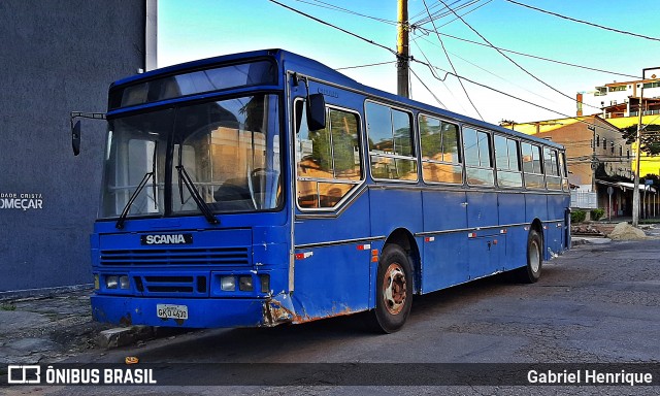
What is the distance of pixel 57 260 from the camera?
1095 cm

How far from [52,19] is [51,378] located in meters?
7.10

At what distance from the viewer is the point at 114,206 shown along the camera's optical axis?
6.78 m

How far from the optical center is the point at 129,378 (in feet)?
19.8

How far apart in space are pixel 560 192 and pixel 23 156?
38.4 ft

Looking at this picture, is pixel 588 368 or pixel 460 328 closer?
pixel 588 368

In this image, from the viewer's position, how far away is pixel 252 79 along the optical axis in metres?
6.17

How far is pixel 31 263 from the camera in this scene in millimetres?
10609

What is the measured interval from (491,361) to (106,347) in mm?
4535

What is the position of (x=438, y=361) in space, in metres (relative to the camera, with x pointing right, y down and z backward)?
(1.09, 1.64, -6.17)

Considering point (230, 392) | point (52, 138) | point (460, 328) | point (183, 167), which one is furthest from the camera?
point (52, 138)

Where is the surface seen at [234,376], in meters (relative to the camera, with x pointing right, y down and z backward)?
(-0.91, 1.71, -5.86)

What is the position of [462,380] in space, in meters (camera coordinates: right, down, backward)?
(1.18, 1.62, -5.48)

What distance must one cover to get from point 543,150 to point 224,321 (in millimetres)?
10450

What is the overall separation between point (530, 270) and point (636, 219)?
29.2m

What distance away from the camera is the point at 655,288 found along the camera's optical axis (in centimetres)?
1109

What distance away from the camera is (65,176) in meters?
11.0

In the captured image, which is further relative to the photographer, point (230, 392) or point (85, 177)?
point (85, 177)

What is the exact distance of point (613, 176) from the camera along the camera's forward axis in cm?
5619

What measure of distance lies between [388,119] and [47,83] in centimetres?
641

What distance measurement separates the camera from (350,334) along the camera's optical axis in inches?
302

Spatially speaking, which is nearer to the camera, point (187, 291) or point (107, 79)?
point (187, 291)

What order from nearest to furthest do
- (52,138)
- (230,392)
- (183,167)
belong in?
(230,392)
(183,167)
(52,138)
